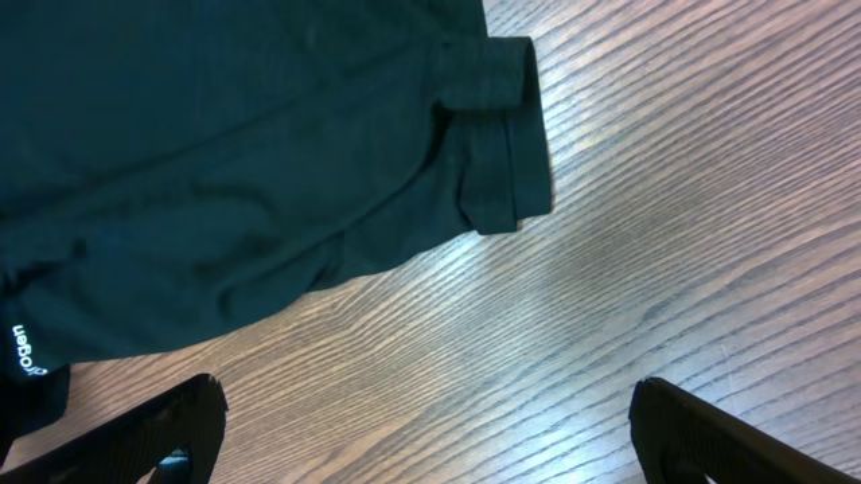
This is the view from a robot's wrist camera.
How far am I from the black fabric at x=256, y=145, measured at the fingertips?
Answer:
25.1 cm
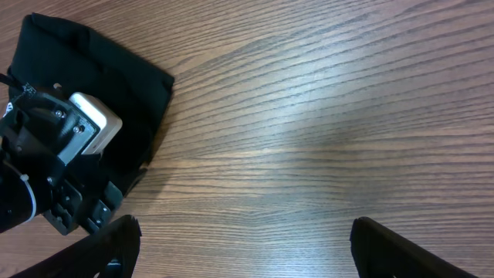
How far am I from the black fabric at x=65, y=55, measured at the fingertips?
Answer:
35.5 cm
